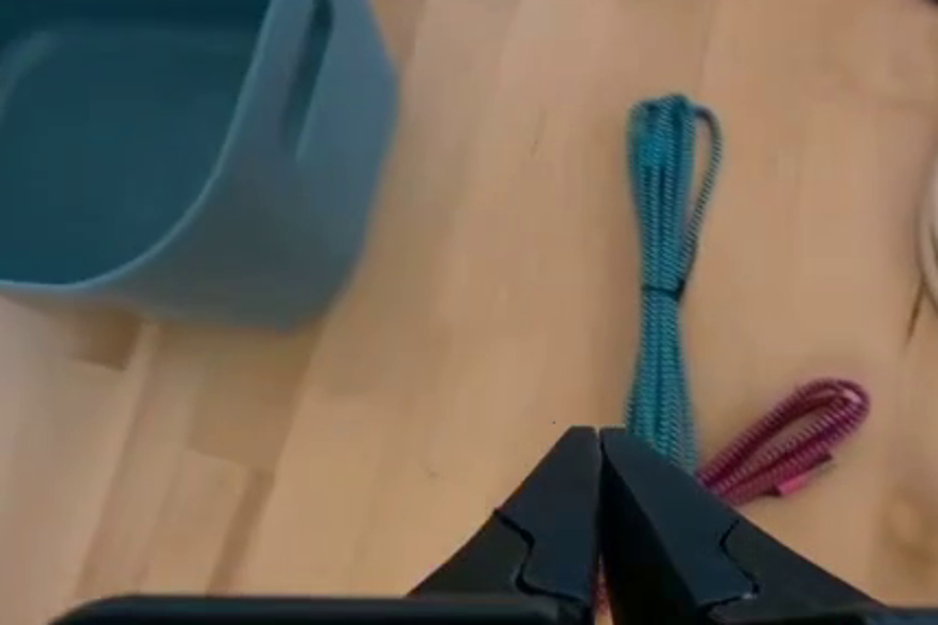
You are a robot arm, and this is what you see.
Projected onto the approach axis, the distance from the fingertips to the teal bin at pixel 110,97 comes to 12 in.
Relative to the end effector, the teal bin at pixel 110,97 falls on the left.
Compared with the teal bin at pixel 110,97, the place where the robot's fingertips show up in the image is lower.
